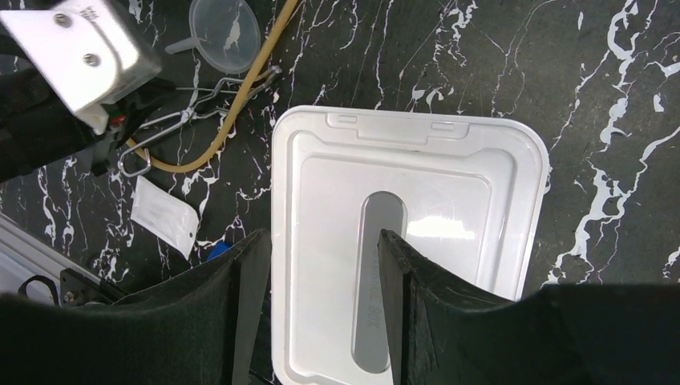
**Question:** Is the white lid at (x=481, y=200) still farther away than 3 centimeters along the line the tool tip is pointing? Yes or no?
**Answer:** yes

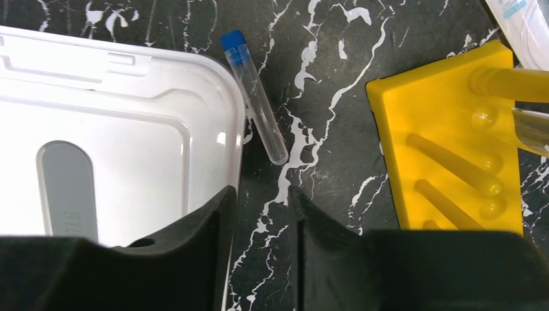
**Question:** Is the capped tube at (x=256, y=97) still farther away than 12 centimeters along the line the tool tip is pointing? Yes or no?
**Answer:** no

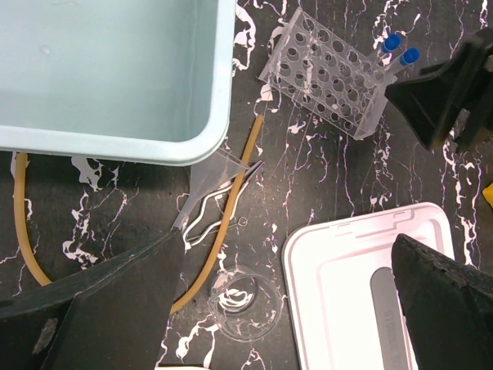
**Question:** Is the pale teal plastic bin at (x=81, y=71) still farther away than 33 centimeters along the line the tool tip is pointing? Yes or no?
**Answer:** no

